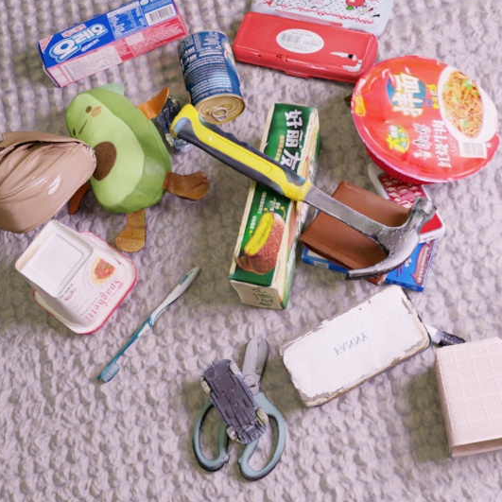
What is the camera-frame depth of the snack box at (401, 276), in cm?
109.4
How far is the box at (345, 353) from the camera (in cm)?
102.7
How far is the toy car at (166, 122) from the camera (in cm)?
119.7
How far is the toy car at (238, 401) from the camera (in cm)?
103.0
